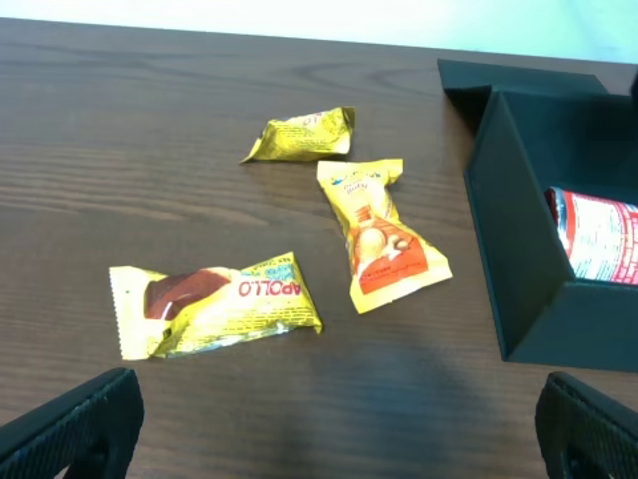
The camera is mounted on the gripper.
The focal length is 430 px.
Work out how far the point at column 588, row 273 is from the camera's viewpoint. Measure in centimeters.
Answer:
21.3 cm
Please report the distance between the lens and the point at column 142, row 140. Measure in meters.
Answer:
0.391 m
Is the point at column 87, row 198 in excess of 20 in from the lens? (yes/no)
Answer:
no
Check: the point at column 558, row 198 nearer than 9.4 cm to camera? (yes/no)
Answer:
no
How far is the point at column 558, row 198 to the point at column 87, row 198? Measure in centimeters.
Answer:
32.4 cm
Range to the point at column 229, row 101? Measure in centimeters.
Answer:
44.2 cm
